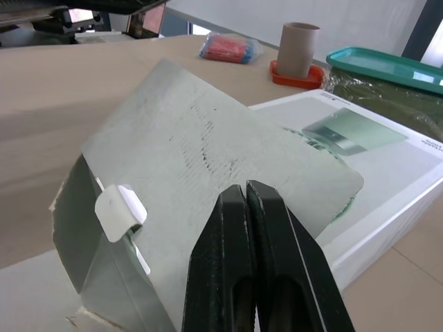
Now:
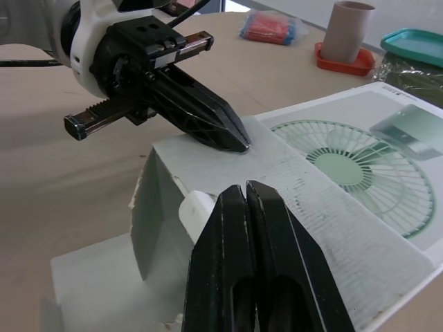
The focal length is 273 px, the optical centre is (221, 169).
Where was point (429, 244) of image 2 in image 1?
[345, 229]
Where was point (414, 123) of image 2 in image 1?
[344, 123]
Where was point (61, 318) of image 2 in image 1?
out of view
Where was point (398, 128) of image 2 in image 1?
[329, 129]
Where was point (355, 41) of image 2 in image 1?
[305, 57]
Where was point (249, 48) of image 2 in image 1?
[208, 66]
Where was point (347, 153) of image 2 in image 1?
hidden
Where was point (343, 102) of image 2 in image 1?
[281, 107]
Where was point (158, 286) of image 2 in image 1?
[92, 298]
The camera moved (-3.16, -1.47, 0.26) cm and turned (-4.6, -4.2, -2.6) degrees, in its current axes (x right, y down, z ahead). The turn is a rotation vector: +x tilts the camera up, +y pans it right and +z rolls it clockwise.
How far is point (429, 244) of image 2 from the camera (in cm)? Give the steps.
In image 1: (345, 229)
Lens distortion: small
With the camera's turn undone = (345, 229) rotated by (4.6, 4.2, 2.6) degrees = (365, 214)
Disparity in x = 365 − 429 = -64 px
Pixels from centre = 365 − 221 = 144 px
Depth = (focal length × move right − pixels from centre × move ahead) ÷ disparity = (273 × (-3.16) − 144 × 0.26) ÷ (-64) = (-862.68 − 37.44) ÷ (-64) = -900.12 ÷ (-64) = 14.1 cm
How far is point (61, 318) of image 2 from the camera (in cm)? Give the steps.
In image 1: out of view, so can't triangulate
Depth ≈ 17.4 cm
